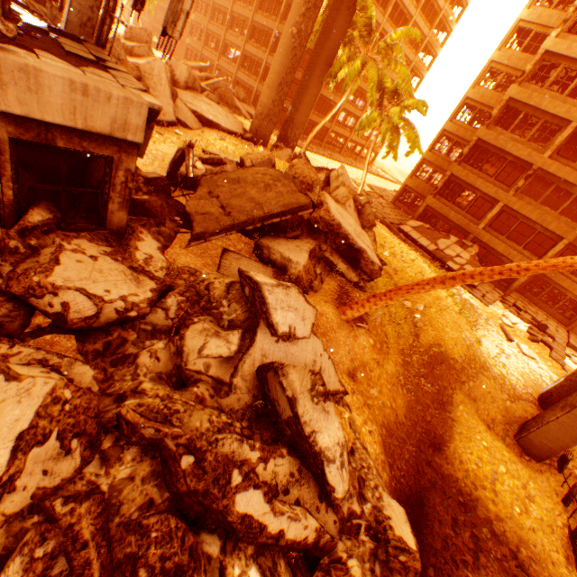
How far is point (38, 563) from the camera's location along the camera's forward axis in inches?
87.9

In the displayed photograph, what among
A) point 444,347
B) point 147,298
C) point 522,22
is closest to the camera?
point 147,298

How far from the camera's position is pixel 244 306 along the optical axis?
5840 mm

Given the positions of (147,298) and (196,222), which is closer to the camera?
(147,298)

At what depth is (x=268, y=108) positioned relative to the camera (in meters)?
20.2

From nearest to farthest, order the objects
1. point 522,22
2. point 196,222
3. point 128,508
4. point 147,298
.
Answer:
1. point 128,508
2. point 147,298
3. point 196,222
4. point 522,22

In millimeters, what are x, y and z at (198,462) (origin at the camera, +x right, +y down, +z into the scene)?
(-927, 1794, 2982)

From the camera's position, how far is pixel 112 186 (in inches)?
216

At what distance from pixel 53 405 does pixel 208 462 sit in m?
1.63

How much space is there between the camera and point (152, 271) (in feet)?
19.3

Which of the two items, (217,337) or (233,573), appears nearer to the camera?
(233,573)

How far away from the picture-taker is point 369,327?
369 inches

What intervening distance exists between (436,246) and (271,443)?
898 inches

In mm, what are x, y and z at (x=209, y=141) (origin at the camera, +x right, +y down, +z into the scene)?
(-4525, -8454, 16547)

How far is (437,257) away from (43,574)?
80.5ft

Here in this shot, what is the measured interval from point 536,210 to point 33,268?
2825 centimetres

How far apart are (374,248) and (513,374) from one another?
9.81m

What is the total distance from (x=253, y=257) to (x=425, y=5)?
48.0 m

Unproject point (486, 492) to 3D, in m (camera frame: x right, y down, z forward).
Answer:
(6.67, 6.88, 9.72)

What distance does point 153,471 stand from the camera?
3164 millimetres

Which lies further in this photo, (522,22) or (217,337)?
(522,22)

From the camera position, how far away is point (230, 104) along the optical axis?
26.1 meters

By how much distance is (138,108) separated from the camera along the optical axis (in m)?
4.80
